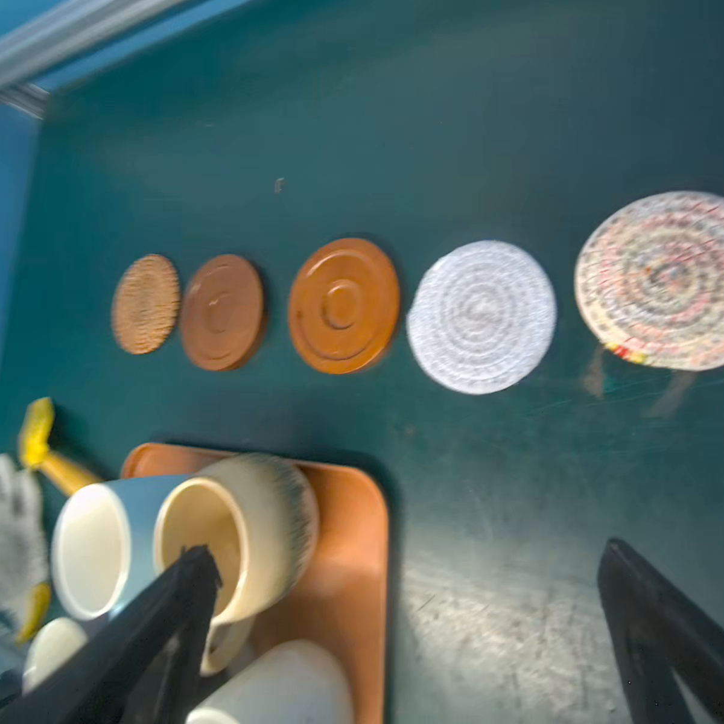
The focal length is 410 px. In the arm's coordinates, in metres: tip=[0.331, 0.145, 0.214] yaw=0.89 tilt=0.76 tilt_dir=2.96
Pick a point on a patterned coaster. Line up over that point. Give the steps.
Patterned coaster: pixel (678, 267)
Spot straight below the gripper: (517, 464)
Error right in the picture ≈ 0.104 m
Error up in the picture ≈ 0.114 m
Picture right, in the arm's axes = (cos(yaw), sin(yaw)) = (cos(0.89), sin(0.89)) = (0.629, 0.777)
Picture up, in the arm's axes = (-sin(yaw), cos(yaw)) = (-0.777, 0.629)
Move = error right × picture right + error up × picture up = 0.104 × (0.629, 0.777) + 0.114 × (-0.777, 0.629) = (-0.023, 0.153) m
Goal = tip + move = (0.331, 0.145) + (-0.023, 0.153) = (0.308, 0.298) m
Distance to move = √((-0.023)² + 0.153²) = 0.155 m
Lined up already (within 0.02 m)? 0.155 ≥ 0.02, so no
